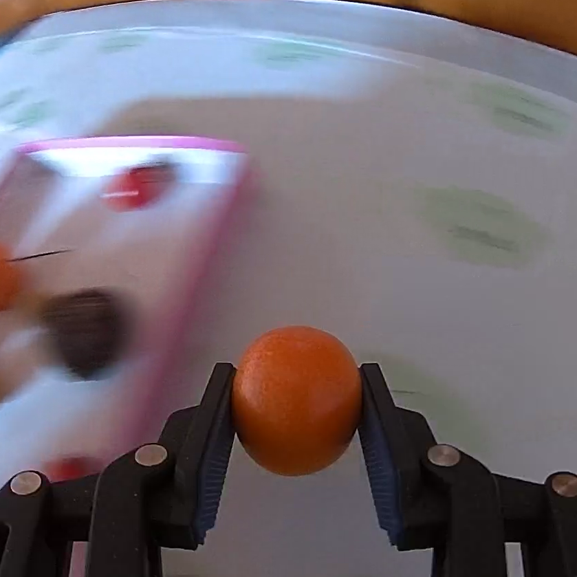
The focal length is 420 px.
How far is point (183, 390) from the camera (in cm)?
17.4
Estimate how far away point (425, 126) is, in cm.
22.5
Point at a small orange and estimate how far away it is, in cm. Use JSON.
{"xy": [295, 385], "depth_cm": 9.8}
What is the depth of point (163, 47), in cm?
34.0
